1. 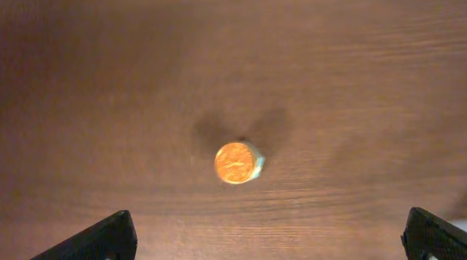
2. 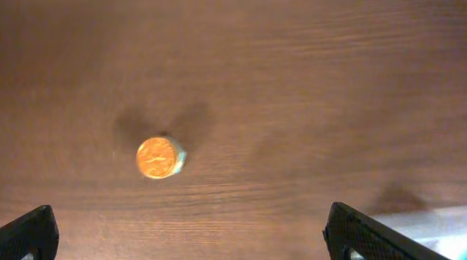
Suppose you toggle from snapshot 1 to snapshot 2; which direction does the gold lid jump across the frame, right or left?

Left.

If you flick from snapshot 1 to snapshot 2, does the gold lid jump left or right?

Left.

